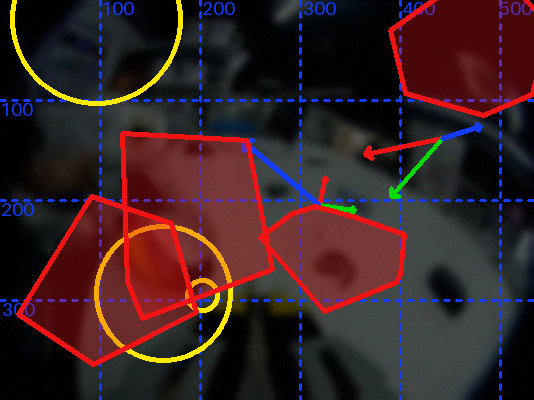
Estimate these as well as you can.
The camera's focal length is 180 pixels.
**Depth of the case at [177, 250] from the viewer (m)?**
0.102 m

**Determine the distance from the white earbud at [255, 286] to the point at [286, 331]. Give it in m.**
0.063 m

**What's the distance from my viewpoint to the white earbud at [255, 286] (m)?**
0.126 m

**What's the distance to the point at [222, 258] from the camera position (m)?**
0.154 m

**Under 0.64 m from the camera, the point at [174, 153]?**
yes

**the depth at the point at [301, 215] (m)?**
0.252 m

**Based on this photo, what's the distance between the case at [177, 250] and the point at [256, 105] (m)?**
6.409 m

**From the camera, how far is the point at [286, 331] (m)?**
0.065 m

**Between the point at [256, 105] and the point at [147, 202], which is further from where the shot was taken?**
the point at [256, 105]

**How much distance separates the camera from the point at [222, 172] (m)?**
0.354 m

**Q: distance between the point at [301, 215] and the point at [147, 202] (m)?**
0.210 m

